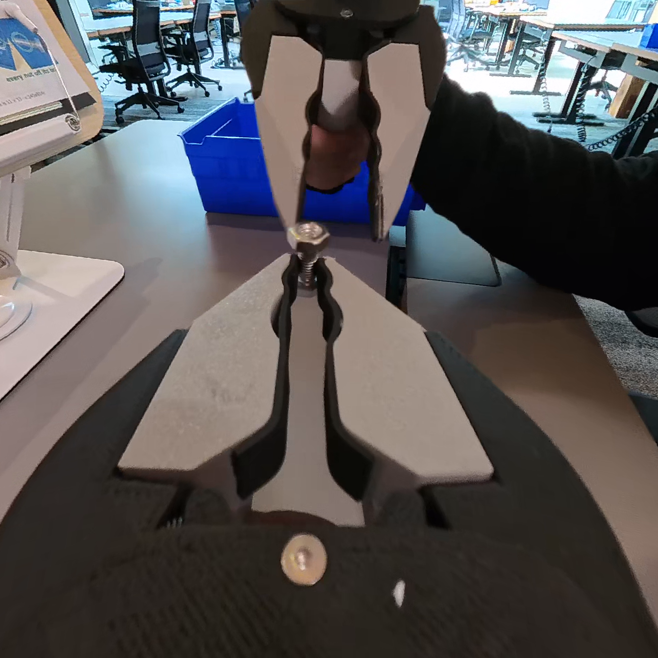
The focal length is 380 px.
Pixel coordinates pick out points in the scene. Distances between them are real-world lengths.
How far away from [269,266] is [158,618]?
91 mm

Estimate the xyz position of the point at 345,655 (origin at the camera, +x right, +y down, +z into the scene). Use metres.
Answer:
(0.001, 0.035, 0.046)

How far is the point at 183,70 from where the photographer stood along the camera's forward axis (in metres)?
4.22

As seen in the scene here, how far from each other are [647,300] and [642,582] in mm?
240

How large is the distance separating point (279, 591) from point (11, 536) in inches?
1.60

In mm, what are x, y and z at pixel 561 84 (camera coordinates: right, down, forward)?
(2528, -2719, 4085)

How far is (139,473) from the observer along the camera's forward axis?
0.07 m

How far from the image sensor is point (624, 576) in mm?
58

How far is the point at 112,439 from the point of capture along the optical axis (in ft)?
0.23

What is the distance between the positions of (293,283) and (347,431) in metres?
0.07

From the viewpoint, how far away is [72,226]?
45.3 cm

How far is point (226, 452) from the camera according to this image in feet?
0.22

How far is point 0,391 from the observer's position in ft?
0.89

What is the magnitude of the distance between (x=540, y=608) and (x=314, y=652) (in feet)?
0.09

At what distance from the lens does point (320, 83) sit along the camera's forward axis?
6.20 inches

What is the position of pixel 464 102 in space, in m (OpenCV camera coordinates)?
(0.096, -0.165, 0.264)

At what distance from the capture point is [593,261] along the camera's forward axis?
330mm

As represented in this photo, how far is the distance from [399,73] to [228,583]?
0.19 m
